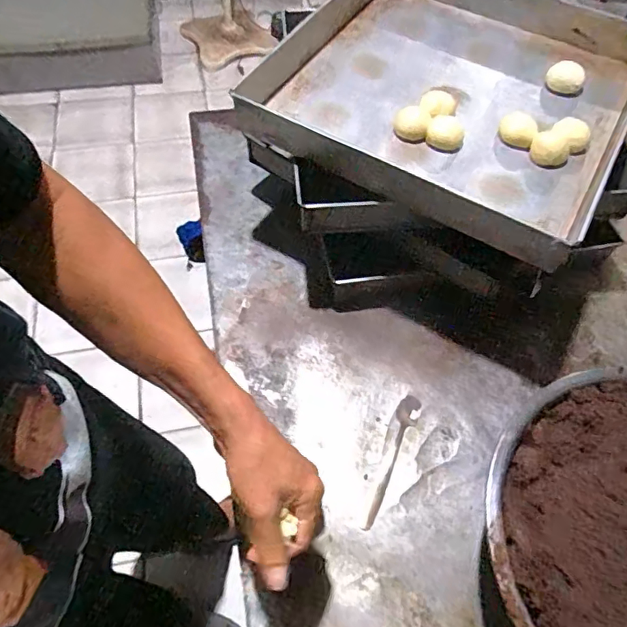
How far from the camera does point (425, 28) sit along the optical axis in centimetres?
82.3

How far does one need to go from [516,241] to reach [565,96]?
1.073ft

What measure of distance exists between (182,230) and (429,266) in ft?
1.903

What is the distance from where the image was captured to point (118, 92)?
224.1cm

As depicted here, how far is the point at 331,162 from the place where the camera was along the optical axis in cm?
62.6

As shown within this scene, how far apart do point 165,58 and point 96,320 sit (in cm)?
225.6

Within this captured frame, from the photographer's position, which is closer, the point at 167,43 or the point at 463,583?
the point at 463,583

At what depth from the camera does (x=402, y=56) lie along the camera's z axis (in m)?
0.778

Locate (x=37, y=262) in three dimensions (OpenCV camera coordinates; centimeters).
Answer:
(-20.6, -3.9, 38.3)

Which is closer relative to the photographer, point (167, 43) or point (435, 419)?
point (435, 419)

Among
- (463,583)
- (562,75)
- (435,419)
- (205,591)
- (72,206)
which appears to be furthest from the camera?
(205,591)

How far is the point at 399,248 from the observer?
67.4cm

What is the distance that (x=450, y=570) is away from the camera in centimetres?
56.1

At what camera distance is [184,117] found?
217.3cm

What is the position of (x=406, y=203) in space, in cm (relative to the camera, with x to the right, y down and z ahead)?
(11.4, -13.4, 60.9)

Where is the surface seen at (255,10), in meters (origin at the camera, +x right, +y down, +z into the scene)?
(-0.272, -1.443, 2.386)

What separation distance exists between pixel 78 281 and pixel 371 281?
41.9cm

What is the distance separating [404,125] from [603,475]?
0.485 meters

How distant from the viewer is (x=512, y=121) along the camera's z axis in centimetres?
67.7

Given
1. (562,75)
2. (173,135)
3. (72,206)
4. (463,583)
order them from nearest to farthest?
1. (72,206)
2. (463,583)
3. (562,75)
4. (173,135)

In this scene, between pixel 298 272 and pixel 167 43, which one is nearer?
pixel 298 272

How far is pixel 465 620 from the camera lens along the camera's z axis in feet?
1.766

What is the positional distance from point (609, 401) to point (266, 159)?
563 mm
